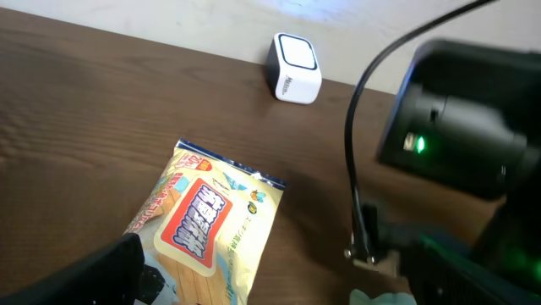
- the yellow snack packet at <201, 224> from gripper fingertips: 0.140 m.
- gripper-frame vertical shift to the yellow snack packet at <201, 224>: Down: 0.076 m.
